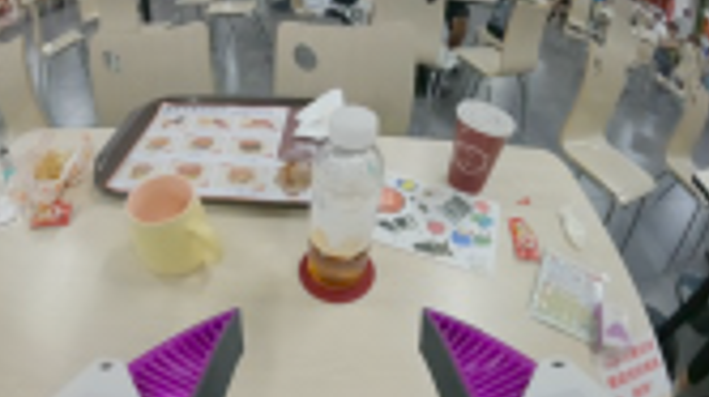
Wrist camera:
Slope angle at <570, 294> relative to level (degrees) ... 1
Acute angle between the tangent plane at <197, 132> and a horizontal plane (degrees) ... 3
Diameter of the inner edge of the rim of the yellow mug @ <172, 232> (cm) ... 8
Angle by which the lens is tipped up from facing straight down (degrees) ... 47
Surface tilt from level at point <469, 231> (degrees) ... 2
